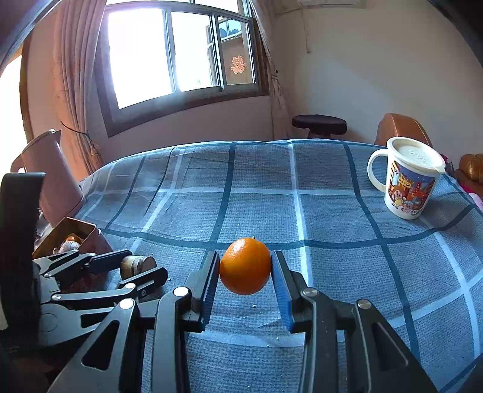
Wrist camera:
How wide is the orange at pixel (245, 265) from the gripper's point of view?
The true width of the orange at pixel (245, 265) is 0.033 metres.
